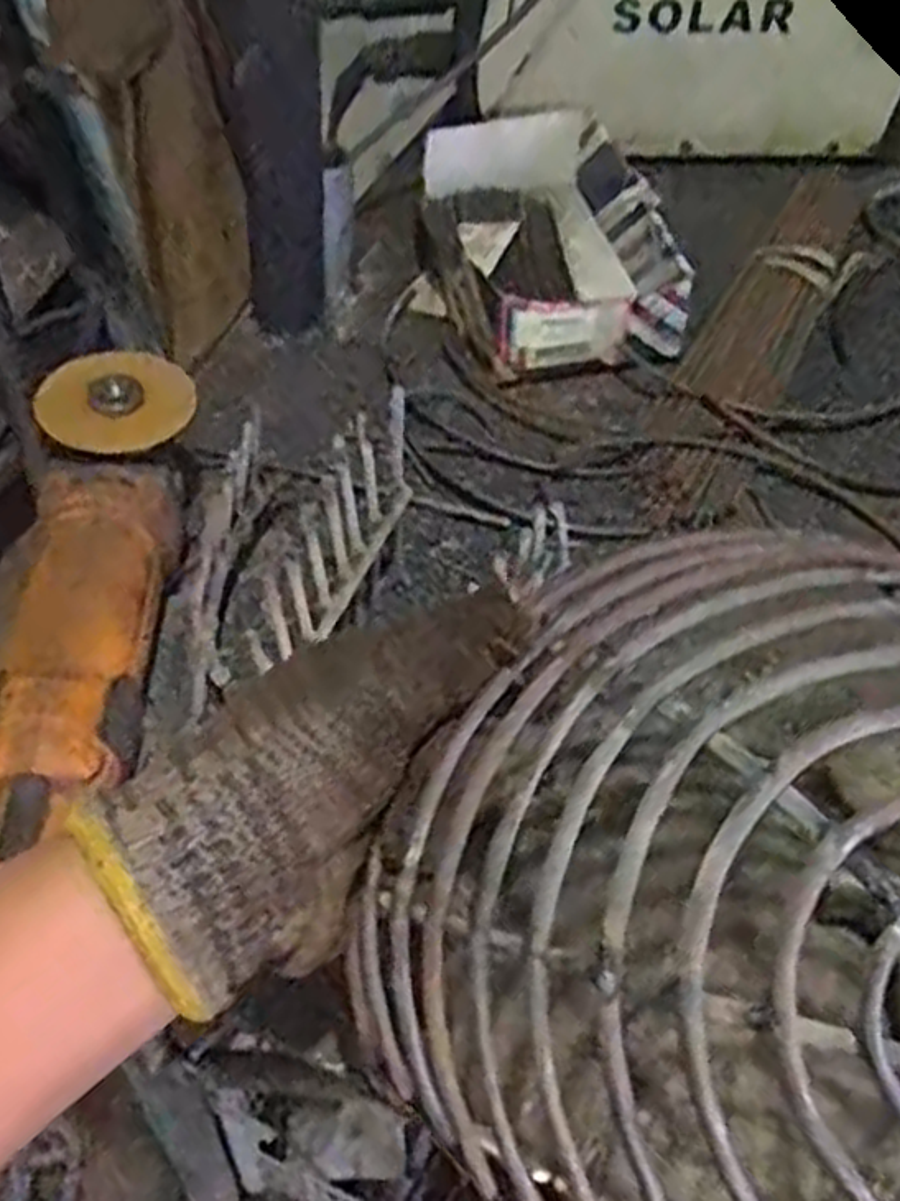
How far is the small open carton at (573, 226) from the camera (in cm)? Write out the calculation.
Edges: (425, 265), (693, 266)
Actual size ≈ 18.9 cm
Apparent size = sqrt((693 - 425)^2 + (266 - 265)^2) = 268 px
Focal length ≈ 1130 px
Depth = focal length * actual size / apparent size = 1130 * 18.9 / 268 = 79.7 cm
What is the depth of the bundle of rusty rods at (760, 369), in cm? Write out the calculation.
Edges: (827, 169), (657, 530)
Actual size ≈ 26.4 cm
Apparent size = sqrt((827 - 657)^2 + (530 - 169)^2) = 399 px
Depth = focal length * actual size / apparent size = 1130 * 26.4 / 399 = 74.8 cm
